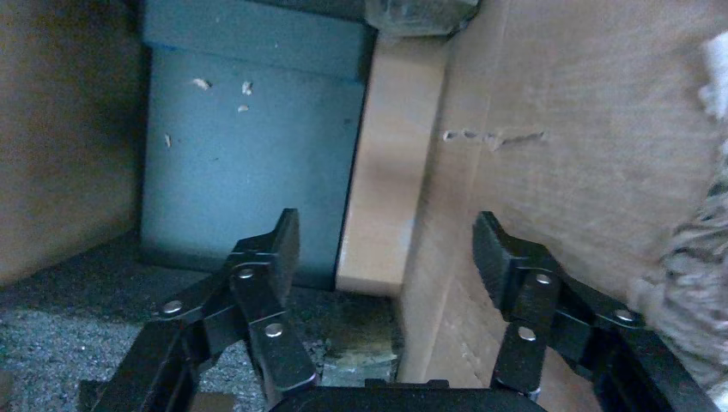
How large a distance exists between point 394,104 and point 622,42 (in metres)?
0.180

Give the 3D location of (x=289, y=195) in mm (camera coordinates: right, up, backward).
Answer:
(-66, 13, -324)

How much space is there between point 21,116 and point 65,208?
0.245 feet

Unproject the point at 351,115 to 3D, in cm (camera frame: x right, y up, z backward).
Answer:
(-1.2, 7.8, -30.8)

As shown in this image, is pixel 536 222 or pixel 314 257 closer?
pixel 536 222

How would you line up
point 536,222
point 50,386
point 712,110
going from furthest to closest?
1. point 50,386
2. point 536,222
3. point 712,110

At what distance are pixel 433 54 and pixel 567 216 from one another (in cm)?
18.4

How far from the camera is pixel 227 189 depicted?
0.320 meters

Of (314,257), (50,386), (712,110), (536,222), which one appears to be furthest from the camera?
(314,257)

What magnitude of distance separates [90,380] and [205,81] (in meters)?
0.224

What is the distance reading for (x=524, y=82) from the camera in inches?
6.66

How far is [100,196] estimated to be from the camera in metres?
0.318

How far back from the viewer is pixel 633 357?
0.085 m

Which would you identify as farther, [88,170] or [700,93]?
[88,170]

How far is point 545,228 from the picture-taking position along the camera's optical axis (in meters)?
0.144

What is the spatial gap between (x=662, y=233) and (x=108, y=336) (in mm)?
282

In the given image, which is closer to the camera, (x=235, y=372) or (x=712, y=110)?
(x=712, y=110)

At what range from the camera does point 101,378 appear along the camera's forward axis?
234 millimetres

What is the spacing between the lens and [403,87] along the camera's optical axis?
11.04 inches

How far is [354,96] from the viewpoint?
303 mm

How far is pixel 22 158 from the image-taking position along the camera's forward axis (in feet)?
0.798

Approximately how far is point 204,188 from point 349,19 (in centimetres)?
18.2

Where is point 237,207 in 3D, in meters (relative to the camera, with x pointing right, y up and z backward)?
(-0.112, 0.003, -0.325)
